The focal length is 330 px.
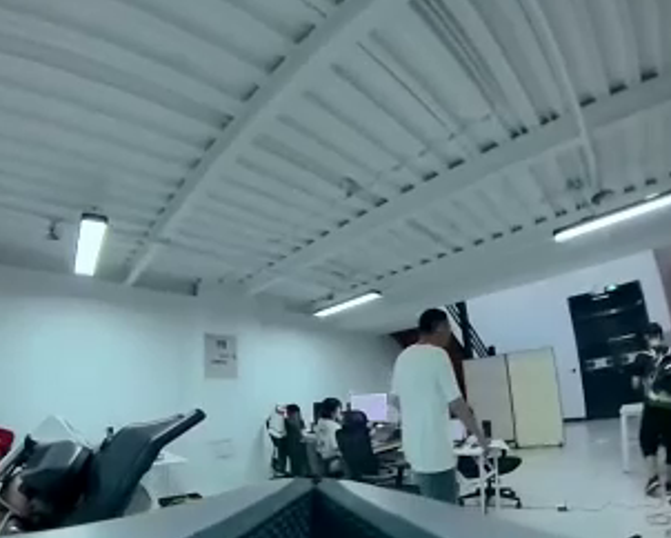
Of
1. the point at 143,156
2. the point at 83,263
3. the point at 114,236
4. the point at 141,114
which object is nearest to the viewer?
the point at 141,114

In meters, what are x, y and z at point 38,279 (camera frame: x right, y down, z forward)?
(-3.271, 0.004, 2.981)

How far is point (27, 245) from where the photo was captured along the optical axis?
9.467 ft

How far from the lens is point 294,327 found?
5077 mm

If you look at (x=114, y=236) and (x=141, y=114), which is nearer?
(x=141, y=114)

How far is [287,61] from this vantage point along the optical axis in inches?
62.62

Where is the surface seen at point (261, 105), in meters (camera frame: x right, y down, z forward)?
(-0.377, -0.860, 1.686)

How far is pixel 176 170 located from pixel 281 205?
36.74 inches

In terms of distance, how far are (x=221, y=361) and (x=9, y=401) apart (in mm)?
2474

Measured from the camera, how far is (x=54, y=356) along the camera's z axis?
111.25 inches

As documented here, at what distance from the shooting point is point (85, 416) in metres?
2.820

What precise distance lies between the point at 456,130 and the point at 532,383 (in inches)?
192.97

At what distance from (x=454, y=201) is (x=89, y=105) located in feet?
9.384

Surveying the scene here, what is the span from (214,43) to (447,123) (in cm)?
146.0

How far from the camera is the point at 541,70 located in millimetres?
1687

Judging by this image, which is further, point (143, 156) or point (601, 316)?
point (601, 316)

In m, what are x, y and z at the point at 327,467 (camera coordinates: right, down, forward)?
(-0.061, 1.971, 2.984)

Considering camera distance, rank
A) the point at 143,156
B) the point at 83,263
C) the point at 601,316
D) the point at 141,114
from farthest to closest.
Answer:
the point at 601,316 → the point at 83,263 → the point at 143,156 → the point at 141,114

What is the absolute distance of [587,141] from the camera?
6.183 feet

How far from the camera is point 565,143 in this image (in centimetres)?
197.2

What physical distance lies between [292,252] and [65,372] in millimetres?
2845

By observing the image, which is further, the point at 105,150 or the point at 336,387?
the point at 336,387

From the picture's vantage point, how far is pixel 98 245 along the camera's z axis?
7.651 ft
